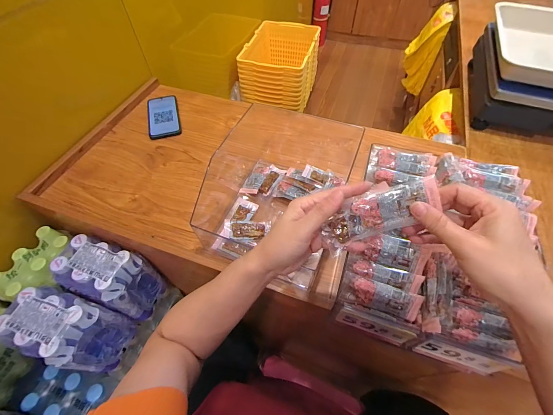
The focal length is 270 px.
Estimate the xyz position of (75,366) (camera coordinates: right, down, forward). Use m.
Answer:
(-0.353, 0.278, 0.456)

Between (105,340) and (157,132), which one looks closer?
(105,340)

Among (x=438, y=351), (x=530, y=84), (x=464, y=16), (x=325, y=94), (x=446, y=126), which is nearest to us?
(x=438, y=351)

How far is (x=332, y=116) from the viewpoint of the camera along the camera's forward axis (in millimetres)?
1916

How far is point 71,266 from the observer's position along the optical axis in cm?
51.3

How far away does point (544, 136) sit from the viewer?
26.17 inches

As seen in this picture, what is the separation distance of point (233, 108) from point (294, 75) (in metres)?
0.57

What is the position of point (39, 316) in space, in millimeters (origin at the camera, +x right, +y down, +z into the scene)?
(-404, 187, 445)

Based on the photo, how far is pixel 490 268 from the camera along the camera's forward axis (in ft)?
0.71

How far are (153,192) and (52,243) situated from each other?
0.799 ft

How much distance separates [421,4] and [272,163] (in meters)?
2.40

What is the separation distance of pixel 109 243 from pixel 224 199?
25.0cm

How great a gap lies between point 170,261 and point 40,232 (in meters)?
0.28

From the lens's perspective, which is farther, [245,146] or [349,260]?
[245,146]

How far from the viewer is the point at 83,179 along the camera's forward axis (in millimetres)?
602

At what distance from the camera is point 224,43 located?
5.077 feet

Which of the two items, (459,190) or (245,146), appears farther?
(245,146)

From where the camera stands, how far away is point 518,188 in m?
0.37

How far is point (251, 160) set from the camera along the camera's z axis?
2.042 feet

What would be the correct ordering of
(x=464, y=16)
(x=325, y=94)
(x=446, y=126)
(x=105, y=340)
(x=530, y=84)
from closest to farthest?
(x=105, y=340)
(x=530, y=84)
(x=446, y=126)
(x=464, y=16)
(x=325, y=94)

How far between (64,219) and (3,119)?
28.5 centimetres

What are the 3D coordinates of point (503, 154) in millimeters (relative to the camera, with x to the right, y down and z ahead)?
(534, -126, 642)

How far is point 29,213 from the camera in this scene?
1.915ft
